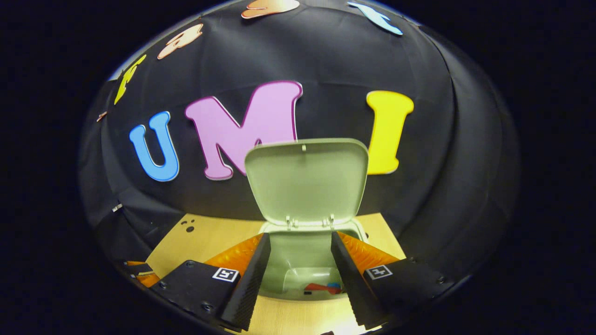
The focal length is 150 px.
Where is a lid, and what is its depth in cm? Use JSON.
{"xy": [305, 172], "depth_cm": 22.8}
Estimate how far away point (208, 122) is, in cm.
34.9
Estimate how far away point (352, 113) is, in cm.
34.0
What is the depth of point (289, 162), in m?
0.22
